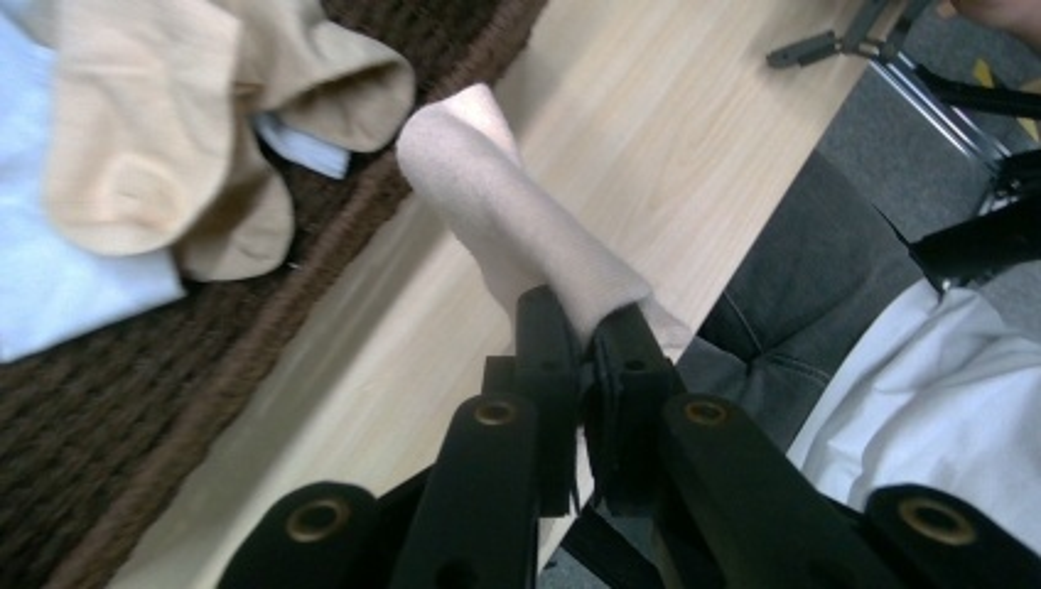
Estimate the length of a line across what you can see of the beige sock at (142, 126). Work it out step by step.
True size: about 7.6 cm
Endpoints: (55, 122), (232, 131)
Apparent size = sqrt((232 - 55)^2 + (131 - 122)^2) = 177 px
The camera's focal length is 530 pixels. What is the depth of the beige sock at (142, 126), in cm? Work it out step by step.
Depth = focal length * true size / apparent size = 530 * 7.6 / 177 = 22.8 cm
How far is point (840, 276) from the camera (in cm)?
45.8
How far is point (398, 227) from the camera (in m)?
0.296
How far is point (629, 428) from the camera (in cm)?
8.1
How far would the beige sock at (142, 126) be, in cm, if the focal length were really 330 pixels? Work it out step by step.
Depth = focal length * true size / apparent size = 330 * 7.6 / 177 = 14.2 cm
